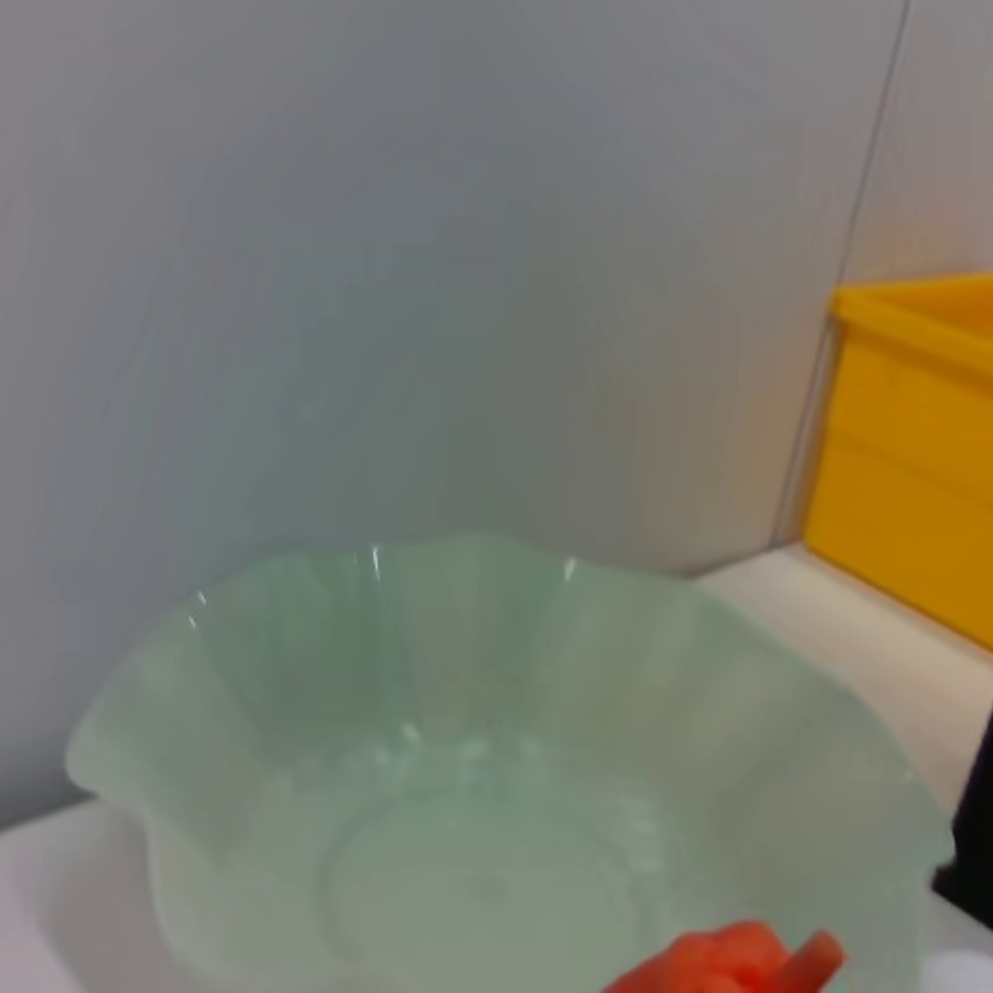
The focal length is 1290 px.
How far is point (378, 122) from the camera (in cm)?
36.3
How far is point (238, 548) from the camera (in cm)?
39.3
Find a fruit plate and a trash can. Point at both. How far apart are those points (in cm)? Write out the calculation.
Fruit plate: at (459, 805), depth ≈ 39.1 cm
Trash can: at (968, 474), depth ≈ 50.4 cm
Offset across the image ≈ 22.4 cm
Depth offset = 50.4 - 39.1 = 11.3 cm
Total distance = √(offset across the image² + depth offset²) = √(22.4² + 11.3²) = 25.1 cm
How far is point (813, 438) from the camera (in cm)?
56.4
